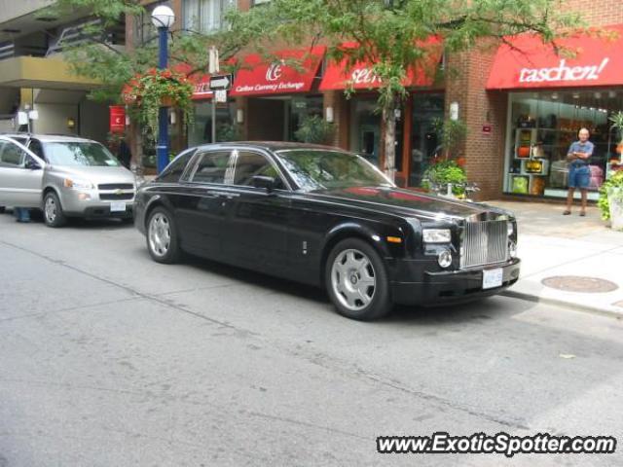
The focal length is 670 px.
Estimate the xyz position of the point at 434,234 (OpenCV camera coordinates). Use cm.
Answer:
(111, 1, 605)

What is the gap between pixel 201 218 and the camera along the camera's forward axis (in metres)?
8.16

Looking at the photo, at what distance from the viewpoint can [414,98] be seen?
17.8 metres

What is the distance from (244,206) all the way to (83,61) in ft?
47.0

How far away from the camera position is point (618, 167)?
13.6 m

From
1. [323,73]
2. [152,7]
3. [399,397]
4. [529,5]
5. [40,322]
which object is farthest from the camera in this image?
[152,7]

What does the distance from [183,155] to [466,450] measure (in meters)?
6.24

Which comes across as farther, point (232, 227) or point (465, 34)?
point (465, 34)

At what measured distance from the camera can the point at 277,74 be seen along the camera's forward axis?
64.4 ft

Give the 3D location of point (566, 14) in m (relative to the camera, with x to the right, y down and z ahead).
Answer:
(4.43, -3.82, 11.66)

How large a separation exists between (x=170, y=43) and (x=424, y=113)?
763cm

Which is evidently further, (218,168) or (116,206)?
(116,206)

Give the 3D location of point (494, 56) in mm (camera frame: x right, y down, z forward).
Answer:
(4484, -4341, 16469)

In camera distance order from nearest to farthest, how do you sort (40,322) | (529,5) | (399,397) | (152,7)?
(399,397) < (40,322) < (529,5) < (152,7)

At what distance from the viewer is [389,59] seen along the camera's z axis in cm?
1157

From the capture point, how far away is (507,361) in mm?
5359

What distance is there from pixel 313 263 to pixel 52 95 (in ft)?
91.4

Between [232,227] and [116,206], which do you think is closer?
[232,227]

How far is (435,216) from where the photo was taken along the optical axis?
615cm

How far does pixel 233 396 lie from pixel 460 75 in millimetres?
13048

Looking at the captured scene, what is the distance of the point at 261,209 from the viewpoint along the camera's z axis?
7352 millimetres

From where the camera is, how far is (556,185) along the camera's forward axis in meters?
16.8

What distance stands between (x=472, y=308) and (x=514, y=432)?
310cm
